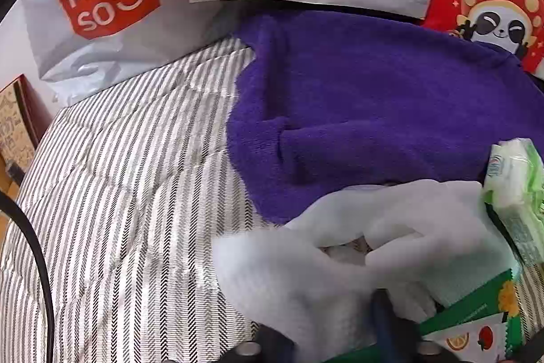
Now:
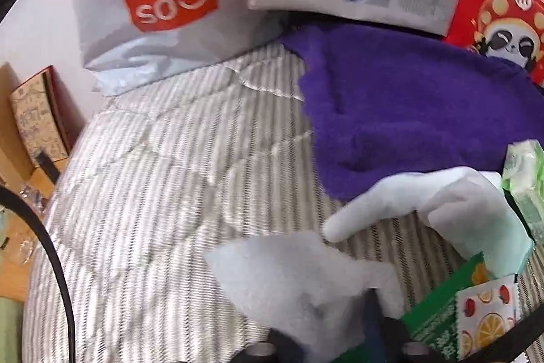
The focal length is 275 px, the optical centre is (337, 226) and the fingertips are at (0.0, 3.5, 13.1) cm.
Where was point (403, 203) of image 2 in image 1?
[347, 227]
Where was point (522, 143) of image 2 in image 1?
[510, 143]
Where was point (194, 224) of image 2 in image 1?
[119, 252]
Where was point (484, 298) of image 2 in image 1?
[456, 344]
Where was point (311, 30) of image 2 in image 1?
[262, 20]
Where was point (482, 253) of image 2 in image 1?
[448, 299]
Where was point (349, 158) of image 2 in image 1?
[278, 172]
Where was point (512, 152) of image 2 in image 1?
[497, 154]
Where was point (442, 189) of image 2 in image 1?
[392, 212]
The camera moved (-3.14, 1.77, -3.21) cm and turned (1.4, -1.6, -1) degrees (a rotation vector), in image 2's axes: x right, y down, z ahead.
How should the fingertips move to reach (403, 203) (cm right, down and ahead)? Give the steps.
In image 1: (347, 227)
Lens distortion: small
With the camera's turn undone = (347, 227) rotated by (-1.4, 1.6, 1) degrees = (355, 234)
Disparity in x = 355 - 403 = -48 px
Pixels from centre = 355 - 337 = 18 px
Depth = (focal length * move right - pixels from centre * move ahead) / disparity = (275 * (-3.14) - 18 * (-3.21)) / (-48) = (-863.5 - (-57.78)) / (-48) = -805.72 / (-48) = 16.8 cm
Right of the camera = (x - centre x) * depth / focal length = (403 - 337) * 16.8 / 275 = 4.0 cm
Down from the camera = (y - centre y) * depth / focal length = (203 - 226) * 16.8 / 275 = -1.4 cm
From the fingertips = (right, down, depth) - fingertips = (4.0, -1.4, 16.8) - (0.0, 3.5, 13.1) = (4.0, -4.9, 3.7) cm
Would closing now pinch that exact spot? no
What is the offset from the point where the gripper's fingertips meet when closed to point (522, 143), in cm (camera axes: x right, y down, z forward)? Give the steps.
In image 1: (510, 143)
Lens distortion: too large to triangulate
Estimated depth ≈ 16.8 cm
Right of the camera ≈ 14.2 cm
Down from the camera ≈ -6.4 cm
From the fingertips = (right, down, depth) - fingertips = (14.2, -6.4, 16.8) - (0.0, 3.5, 13.1) = (14.2, -9.9, 3.7) cm
Would closing now pinch that exact spot? no
